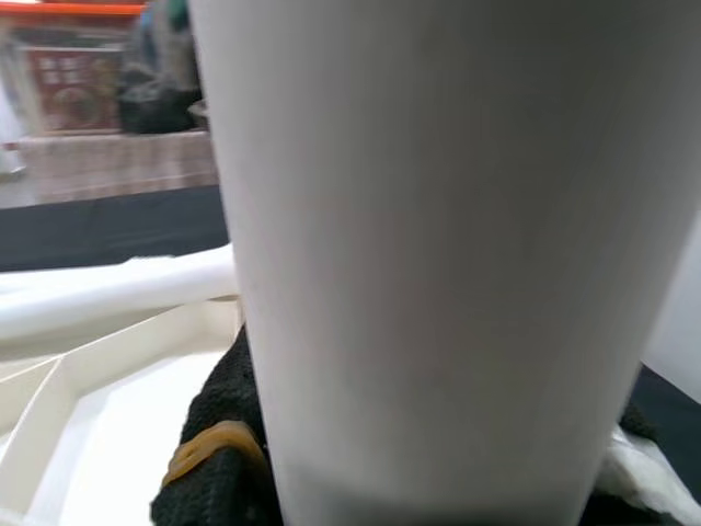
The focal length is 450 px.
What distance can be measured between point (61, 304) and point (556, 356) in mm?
290

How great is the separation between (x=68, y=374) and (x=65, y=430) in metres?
0.03

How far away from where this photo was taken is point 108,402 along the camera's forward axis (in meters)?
0.24

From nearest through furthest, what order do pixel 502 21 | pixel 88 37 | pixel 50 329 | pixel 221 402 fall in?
pixel 502 21
pixel 221 402
pixel 50 329
pixel 88 37

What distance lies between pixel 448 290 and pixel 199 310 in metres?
0.25

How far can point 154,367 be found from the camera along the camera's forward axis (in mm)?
266

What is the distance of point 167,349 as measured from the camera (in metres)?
0.27

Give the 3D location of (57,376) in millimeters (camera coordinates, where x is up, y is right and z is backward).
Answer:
(-64, -155, -232)

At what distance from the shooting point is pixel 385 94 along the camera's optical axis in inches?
1.51

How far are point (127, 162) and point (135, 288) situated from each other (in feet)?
2.17

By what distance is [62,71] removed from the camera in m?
0.81

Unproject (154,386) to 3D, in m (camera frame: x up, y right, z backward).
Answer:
(-0.076, -0.114, -0.255)

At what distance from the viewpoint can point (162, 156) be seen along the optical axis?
2.759 feet

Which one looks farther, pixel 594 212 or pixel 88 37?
pixel 88 37

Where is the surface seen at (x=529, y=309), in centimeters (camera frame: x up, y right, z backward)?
(-0.6, 1.9, -4.6)

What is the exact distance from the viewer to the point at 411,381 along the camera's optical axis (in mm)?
50

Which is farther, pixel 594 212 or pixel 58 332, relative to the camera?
pixel 58 332

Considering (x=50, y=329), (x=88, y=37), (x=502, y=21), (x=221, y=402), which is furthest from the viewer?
(x=88, y=37)

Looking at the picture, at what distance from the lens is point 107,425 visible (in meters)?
0.23

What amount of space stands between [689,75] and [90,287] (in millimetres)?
303

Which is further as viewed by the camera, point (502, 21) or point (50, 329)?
point (50, 329)

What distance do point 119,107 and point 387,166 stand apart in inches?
36.88

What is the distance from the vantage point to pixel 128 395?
0.820ft
